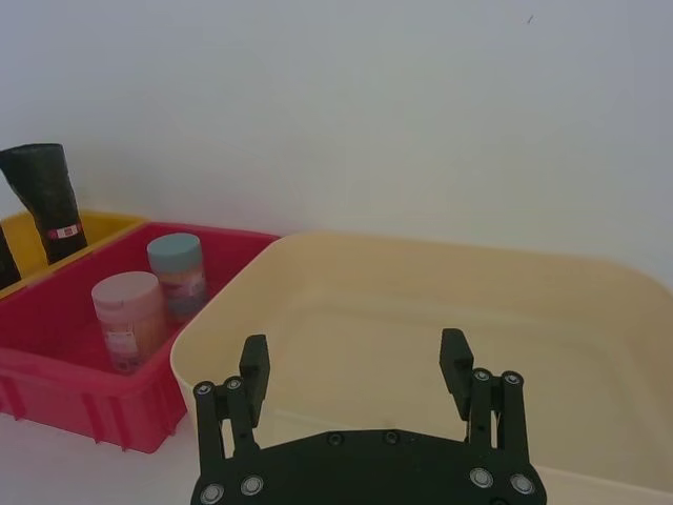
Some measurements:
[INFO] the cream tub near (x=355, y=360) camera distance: 367 millimetres.
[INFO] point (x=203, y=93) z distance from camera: 420 millimetres.
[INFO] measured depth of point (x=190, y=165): 459 millimetres.
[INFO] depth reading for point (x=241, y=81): 405 millimetres.
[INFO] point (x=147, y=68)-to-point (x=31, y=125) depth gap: 77 millimetres.
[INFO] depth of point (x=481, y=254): 376 millimetres.
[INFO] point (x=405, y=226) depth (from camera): 423 millimetres.
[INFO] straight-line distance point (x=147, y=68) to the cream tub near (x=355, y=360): 360 millimetres.
